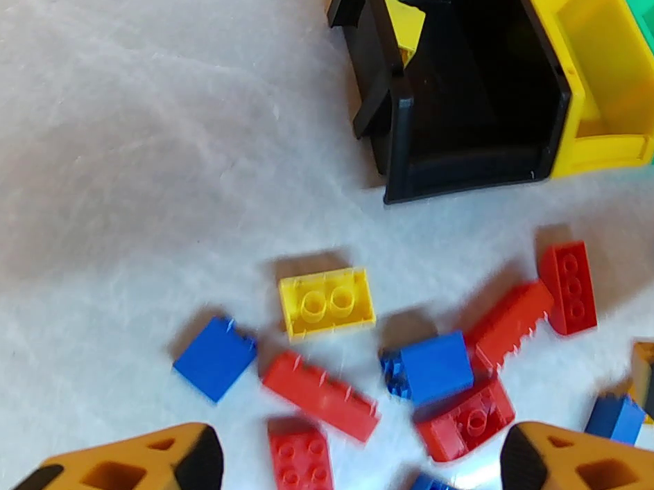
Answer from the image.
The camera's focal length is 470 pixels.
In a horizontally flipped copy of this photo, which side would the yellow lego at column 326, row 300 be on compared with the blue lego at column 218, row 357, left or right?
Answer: left
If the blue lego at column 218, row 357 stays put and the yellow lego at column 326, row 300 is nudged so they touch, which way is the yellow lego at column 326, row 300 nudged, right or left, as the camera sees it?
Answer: left
